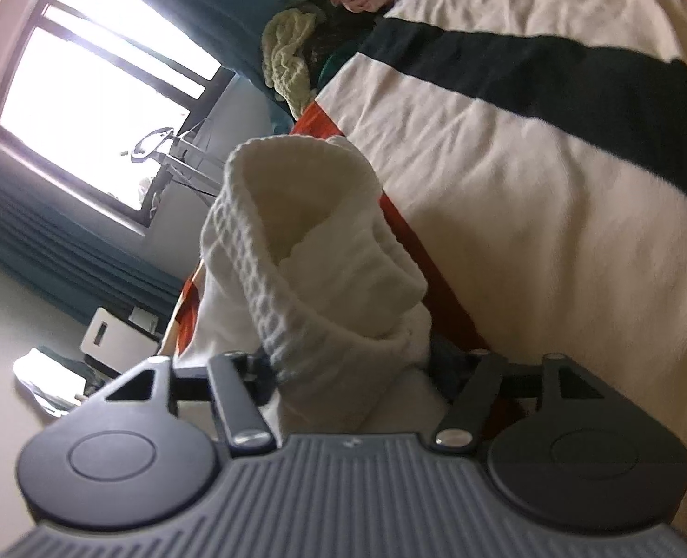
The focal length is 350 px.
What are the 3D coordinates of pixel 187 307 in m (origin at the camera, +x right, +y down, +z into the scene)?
(-0.325, 0.063, 0.673)

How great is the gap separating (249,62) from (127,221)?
1181 mm

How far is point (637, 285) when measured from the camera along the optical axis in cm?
10.1

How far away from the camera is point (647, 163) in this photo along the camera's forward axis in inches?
4.32

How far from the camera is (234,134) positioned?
1603mm

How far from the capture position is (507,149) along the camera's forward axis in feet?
0.642

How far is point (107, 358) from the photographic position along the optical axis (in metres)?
1.227

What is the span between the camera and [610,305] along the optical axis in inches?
4.30

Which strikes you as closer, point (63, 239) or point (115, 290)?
point (63, 239)

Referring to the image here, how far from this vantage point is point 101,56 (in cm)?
127.8

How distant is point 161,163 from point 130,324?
0.798 m

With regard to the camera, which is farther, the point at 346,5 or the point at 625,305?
the point at 346,5

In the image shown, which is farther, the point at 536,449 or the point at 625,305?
the point at 625,305

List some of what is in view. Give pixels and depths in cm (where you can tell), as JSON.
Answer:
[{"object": "white chair", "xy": [112, 336], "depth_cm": 133.8}, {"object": "bright window", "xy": [93, 85]}]

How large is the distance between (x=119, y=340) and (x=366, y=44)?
1.558 metres

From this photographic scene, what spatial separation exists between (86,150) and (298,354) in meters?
2.260

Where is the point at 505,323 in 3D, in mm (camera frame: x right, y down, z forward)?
(76, 22, 150)

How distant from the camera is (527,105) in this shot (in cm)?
19.6
